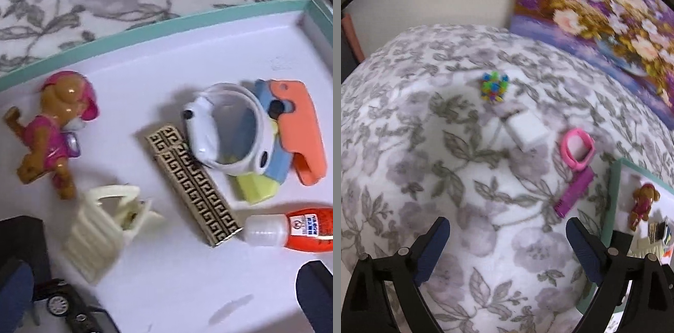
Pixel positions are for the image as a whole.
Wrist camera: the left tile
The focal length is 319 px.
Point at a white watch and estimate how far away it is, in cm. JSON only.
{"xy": [223, 130], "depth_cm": 19.8}
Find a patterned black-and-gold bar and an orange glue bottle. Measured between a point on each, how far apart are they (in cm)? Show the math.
Patterned black-and-gold bar: pixel (193, 185), depth ≈ 18.6 cm
Orange glue bottle: pixel (306, 229), depth ≈ 16.8 cm
Difference across the image ≈ 7.0 cm
Depth difference = 18.6 − 16.8 = 1.8 cm
Distance = √(difference across the image² + depth difference²) = √(7.0² + 1.8²) = 7.2 cm
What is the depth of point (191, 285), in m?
0.183
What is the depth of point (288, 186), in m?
0.198
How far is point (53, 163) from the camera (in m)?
0.189
